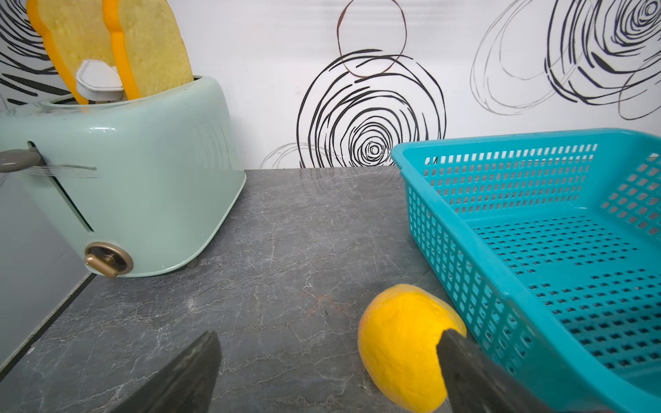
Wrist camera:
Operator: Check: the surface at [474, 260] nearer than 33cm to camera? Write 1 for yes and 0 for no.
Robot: 1
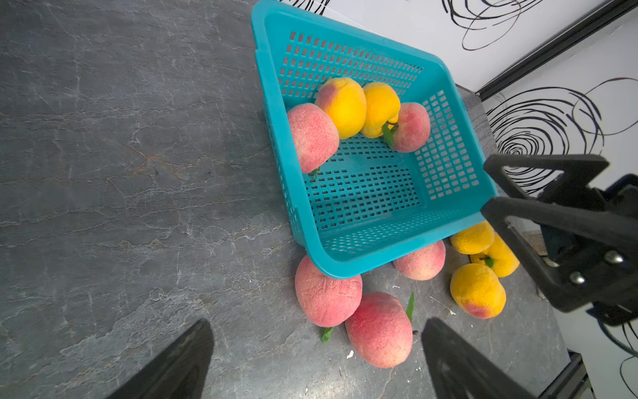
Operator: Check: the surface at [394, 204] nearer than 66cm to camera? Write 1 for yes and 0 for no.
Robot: 1
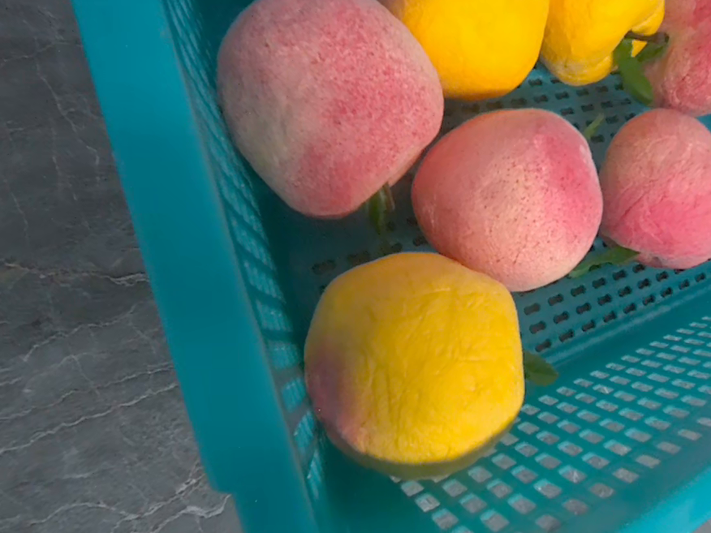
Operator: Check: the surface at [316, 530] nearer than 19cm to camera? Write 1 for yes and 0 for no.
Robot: 1
